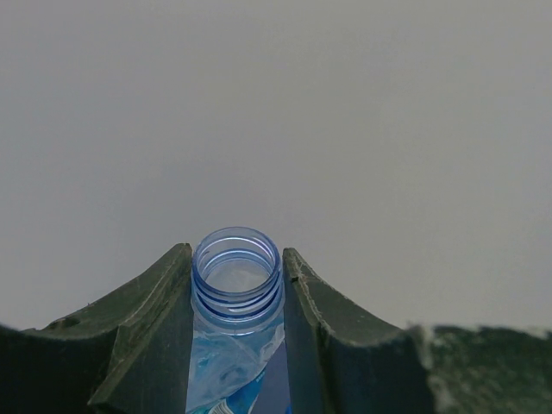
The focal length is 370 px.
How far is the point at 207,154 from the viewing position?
1.017ft

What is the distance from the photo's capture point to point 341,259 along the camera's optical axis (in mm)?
396

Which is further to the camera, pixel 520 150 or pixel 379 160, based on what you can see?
pixel 520 150

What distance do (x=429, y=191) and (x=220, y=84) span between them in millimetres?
238

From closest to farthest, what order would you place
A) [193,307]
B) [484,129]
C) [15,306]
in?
[193,307]
[15,306]
[484,129]

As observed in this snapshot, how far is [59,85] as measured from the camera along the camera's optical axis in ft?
0.84

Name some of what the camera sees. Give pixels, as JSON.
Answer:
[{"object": "blue label", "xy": [247, 395]}]

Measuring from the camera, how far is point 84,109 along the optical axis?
0.881 feet

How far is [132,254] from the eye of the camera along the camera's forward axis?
0.33 metres

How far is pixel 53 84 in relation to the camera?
0.841ft

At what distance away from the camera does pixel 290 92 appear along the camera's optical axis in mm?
309

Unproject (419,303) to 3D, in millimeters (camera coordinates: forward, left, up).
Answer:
(452, -170, -114)

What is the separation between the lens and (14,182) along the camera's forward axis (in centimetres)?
27.4

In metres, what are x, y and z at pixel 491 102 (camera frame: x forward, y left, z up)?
(0.368, -0.204, 0.100)

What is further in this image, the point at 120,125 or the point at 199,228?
the point at 199,228

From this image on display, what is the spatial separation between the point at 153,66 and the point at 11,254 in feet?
0.64

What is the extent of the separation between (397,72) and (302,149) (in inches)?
4.08

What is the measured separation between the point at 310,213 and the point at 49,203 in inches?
8.97
